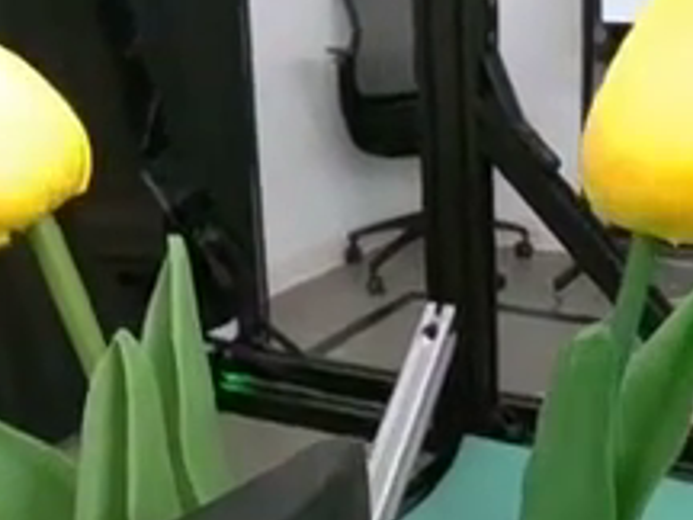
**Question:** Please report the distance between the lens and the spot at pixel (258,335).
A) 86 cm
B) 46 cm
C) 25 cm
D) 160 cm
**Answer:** A

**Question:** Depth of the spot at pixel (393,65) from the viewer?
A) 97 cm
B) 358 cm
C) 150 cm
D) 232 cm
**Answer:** B

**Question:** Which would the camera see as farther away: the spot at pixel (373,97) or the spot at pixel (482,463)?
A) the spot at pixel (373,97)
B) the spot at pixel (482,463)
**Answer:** A

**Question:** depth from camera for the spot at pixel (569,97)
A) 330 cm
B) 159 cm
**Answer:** A

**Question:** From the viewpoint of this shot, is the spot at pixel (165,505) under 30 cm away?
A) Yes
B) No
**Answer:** A

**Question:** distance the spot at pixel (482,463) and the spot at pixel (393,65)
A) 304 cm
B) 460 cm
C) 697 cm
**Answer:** A

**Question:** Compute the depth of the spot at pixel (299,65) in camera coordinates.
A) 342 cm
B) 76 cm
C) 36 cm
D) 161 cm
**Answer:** A

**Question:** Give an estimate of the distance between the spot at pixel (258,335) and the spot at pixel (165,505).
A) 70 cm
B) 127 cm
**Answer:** A

